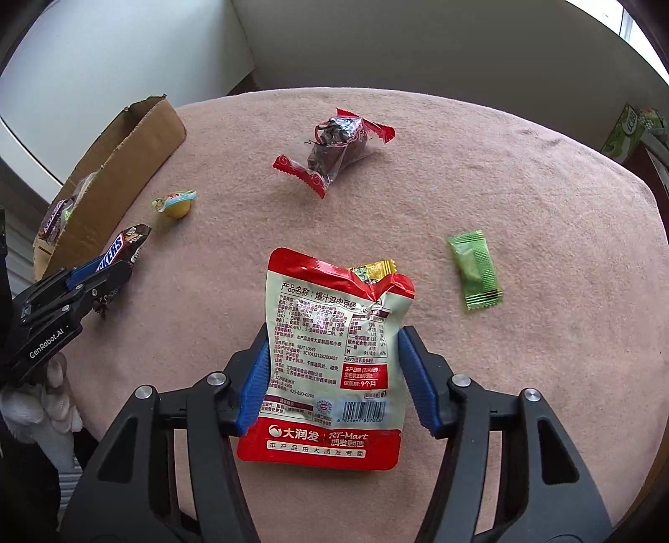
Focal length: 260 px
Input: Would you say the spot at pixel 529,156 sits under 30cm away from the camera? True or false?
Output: true
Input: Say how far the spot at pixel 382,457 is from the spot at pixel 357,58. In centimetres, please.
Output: roughly 76.4cm
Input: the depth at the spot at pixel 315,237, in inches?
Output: Its depth is about 6.3in.
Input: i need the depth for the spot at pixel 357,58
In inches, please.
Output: Close to 20.5in.
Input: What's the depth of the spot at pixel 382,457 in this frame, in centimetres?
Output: About 8.9cm.
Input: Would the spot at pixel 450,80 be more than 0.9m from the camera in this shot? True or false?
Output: false
